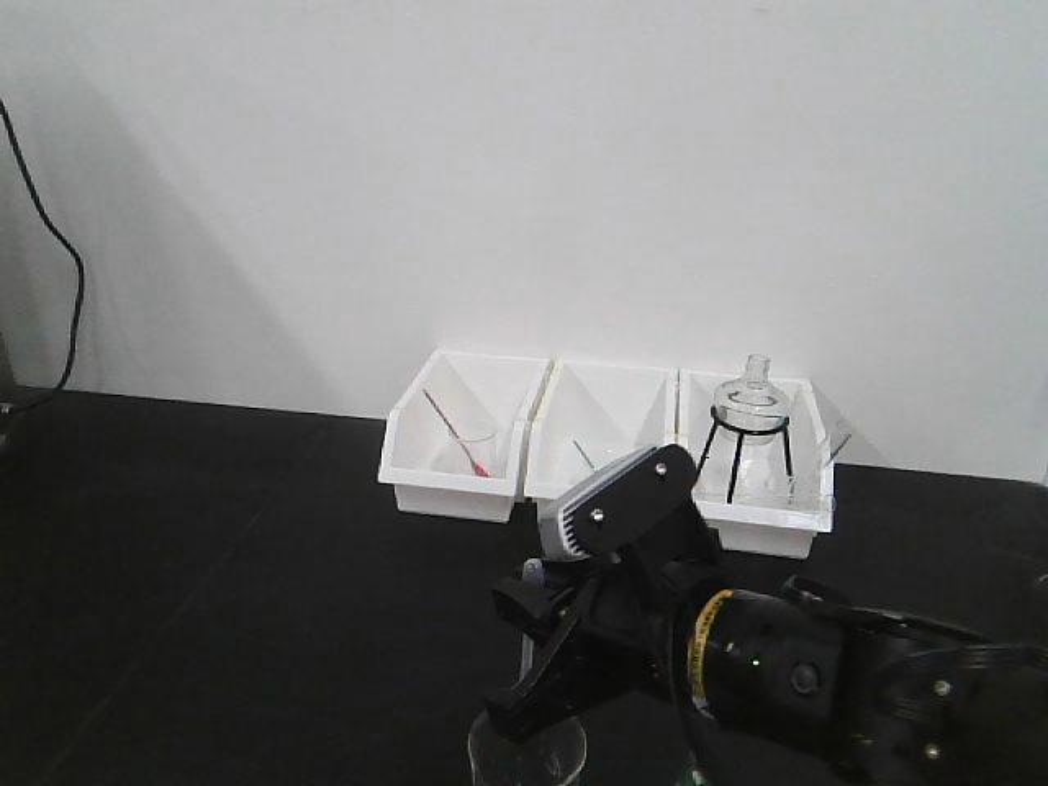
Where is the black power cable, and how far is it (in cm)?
(77, 307), 113.9 cm
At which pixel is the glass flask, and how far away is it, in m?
(750, 408), 0.847 m
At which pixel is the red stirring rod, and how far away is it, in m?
(478, 470), 0.994 m
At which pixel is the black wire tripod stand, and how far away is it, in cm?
(783, 426), 95.3 cm
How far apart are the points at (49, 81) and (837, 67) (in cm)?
94.2
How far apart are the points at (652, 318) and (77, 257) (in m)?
0.79
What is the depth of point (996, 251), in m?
0.89
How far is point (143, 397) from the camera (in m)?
1.20
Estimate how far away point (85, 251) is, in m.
1.10
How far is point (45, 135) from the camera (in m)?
1.04
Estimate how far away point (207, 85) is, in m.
0.99
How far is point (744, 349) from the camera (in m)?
0.98
